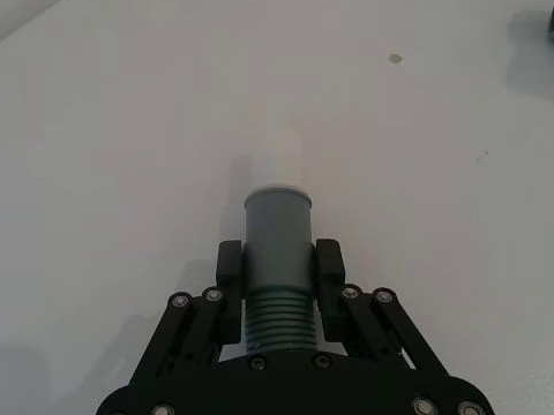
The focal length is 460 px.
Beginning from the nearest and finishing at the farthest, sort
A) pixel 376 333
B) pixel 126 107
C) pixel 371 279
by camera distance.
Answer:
pixel 376 333 < pixel 371 279 < pixel 126 107

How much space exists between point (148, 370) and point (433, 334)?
0.329ft

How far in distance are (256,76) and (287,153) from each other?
53 millimetres

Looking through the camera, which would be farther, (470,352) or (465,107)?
(465,107)

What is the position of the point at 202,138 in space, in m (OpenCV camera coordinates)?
(-0.036, -0.033, 0.217)

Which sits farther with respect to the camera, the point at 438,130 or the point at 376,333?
the point at 438,130

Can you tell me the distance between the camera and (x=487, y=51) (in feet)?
0.740

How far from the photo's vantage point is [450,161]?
19.8cm

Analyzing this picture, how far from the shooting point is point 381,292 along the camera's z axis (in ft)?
0.492

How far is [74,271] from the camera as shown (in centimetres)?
18.9

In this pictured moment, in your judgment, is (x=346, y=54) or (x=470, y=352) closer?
(x=470, y=352)

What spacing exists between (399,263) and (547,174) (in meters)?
0.076

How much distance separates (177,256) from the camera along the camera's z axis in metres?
0.189

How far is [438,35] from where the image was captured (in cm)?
23.4

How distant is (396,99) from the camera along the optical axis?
217mm

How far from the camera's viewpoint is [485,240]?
180mm

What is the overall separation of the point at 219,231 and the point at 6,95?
15.1 cm

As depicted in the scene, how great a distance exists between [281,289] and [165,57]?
158 millimetres

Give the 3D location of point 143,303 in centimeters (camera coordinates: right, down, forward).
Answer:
(-5.3, 3.8, 18.0)

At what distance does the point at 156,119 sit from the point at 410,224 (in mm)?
132

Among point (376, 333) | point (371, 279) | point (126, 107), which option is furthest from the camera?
point (126, 107)

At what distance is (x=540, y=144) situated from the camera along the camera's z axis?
198mm

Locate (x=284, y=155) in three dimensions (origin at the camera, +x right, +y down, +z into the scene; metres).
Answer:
(0.003, -0.024, 0.206)
